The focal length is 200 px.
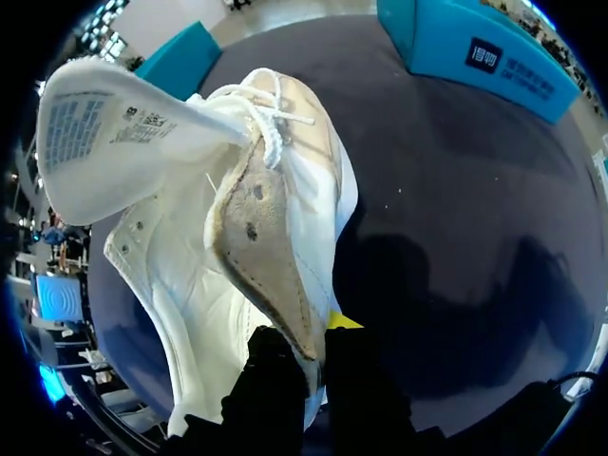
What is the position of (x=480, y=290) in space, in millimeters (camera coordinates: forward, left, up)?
(142, -160, -56)

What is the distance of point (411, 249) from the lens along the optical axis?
6.50 inches

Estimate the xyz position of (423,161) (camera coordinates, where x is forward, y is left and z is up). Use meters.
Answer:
(0.176, -0.109, 0.074)

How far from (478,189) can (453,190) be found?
34 mm

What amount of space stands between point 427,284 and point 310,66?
0.34 meters

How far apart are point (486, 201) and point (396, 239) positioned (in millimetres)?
116

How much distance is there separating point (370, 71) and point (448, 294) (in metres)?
0.30

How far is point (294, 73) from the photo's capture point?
0.24 m

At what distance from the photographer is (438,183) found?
0.554 feet

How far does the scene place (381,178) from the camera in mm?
182

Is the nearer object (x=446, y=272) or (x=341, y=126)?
(x=446, y=272)

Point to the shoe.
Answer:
[189, 275]

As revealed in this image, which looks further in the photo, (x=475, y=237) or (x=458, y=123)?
(x=458, y=123)

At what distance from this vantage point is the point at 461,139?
16.9 cm

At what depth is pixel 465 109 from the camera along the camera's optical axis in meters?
0.17

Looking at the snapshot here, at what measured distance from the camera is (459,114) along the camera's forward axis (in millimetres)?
174

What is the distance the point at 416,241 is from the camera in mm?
165

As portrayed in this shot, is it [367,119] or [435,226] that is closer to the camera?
[435,226]
